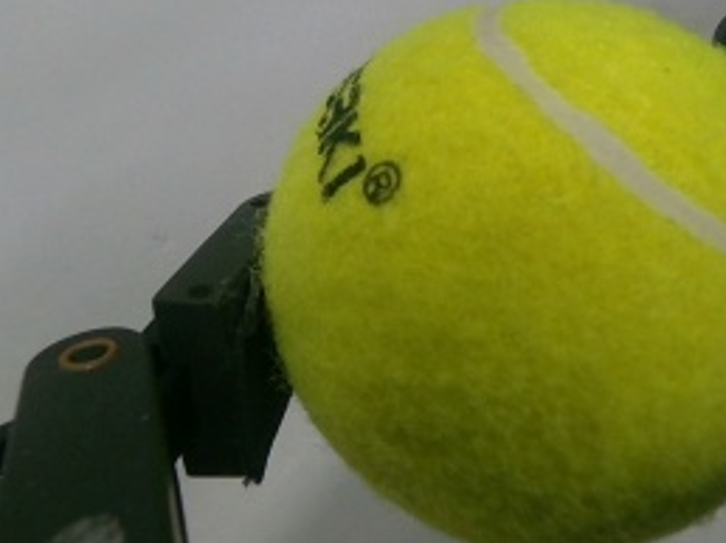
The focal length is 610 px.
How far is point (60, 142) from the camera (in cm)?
19.1
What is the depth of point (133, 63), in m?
0.208
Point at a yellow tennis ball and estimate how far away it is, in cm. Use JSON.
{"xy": [550, 254], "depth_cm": 4.2}
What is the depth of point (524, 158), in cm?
4.3
